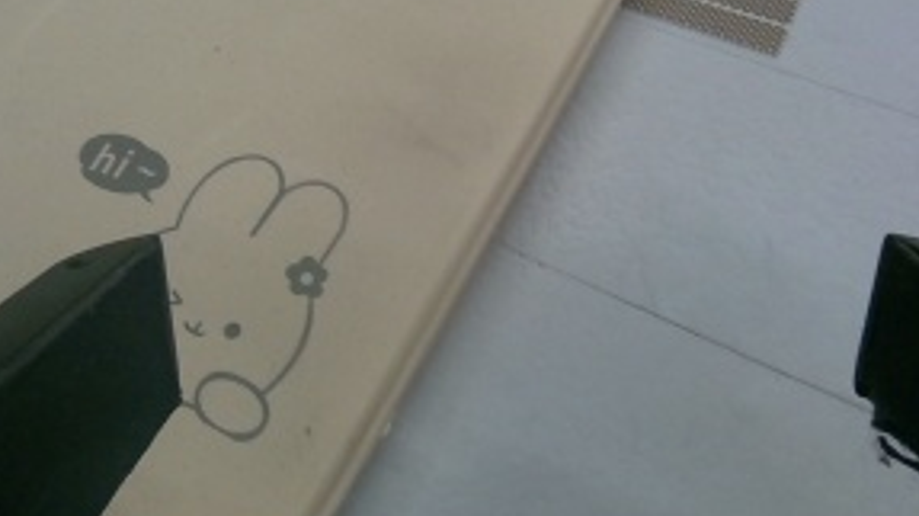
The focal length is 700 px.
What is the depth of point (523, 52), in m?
0.222
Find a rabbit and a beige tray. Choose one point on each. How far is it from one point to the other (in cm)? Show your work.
Rabbit: at (251, 241), depth ≈ 19.7 cm
Beige tray: at (228, 40), depth ≈ 23.4 cm
Difference across the image ≈ 6.9 cm
Depth difference = 23.4 − 19.7 = 3.7 cm
Distance = √(difference across the image² + depth difference²) = √(6.9² + 3.7²) = 7.8 cm
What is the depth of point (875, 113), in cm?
20.7
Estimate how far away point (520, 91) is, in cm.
21.6
